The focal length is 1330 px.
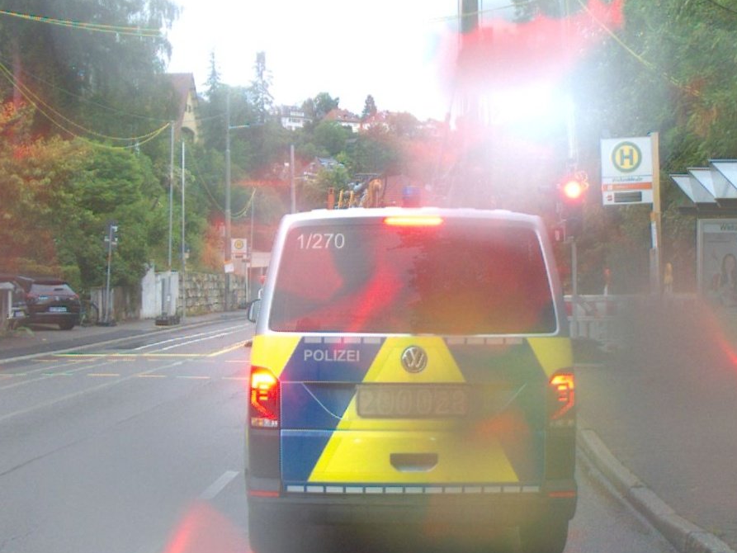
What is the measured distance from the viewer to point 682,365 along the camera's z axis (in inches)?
853

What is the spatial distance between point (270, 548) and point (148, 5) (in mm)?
58334

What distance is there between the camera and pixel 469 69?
5822 centimetres

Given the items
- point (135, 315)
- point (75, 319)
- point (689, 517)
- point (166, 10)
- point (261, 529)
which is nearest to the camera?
point (261, 529)

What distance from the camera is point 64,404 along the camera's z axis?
16.4 metres

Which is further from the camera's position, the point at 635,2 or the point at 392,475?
the point at 635,2

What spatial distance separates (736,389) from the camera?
16.9 m

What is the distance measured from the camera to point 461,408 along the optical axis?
6.98 meters

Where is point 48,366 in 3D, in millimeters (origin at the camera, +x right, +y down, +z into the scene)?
(-5660, 1509, 23599)

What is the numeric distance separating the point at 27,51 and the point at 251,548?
156 ft

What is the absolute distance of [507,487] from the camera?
6972 millimetres

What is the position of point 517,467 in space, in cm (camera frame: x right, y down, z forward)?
(78, 95, 697)

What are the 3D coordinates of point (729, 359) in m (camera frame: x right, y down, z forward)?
(5.17, 1.14, 19.02)

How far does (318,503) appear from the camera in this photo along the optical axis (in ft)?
22.7

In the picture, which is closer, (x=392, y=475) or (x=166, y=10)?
(x=392, y=475)

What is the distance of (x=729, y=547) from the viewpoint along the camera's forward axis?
735cm

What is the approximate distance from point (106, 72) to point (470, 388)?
4594 cm

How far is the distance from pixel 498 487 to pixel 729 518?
2287 millimetres

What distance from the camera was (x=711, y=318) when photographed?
19062 millimetres

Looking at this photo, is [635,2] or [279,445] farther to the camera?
[635,2]

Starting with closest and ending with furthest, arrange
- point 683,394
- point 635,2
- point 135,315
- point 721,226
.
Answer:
1. point 683,394
2. point 721,226
3. point 635,2
4. point 135,315

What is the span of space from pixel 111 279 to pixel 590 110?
15512 mm

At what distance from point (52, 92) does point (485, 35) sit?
2061 cm
